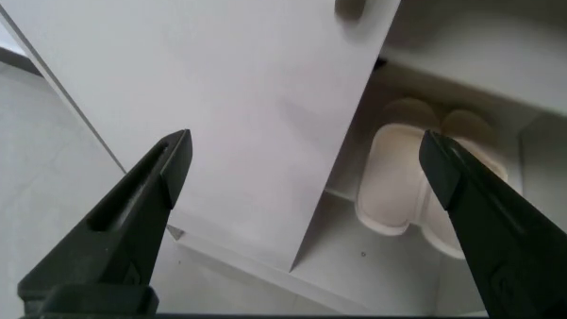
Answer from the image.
Query: how far away is point [563, 31] from the camera in this shot
A rough figure will do. Use a full sentence.
Result: Point [563, 31] has a depth from the camera of 8 in.
Query: Where along the depth axis is point [84, 242], counting from the camera? A rough figure will do. Use a full sentence.
Result: Relative to the camera, point [84, 242] sits at a depth of 3 in.
Query: Which lies at a shorter distance from the camera: point [565, 35] or point [474, 241]? Use a full sentence.
Result: Between point [565, 35] and point [474, 241], the one closer to the camera is point [474, 241].
Query: How long would a straight line from point [507, 206] to point [565, 35] be? A rough figure will do. Use a full sentence.
Result: A string stretched from point [507, 206] to point [565, 35] would measure 8 in.
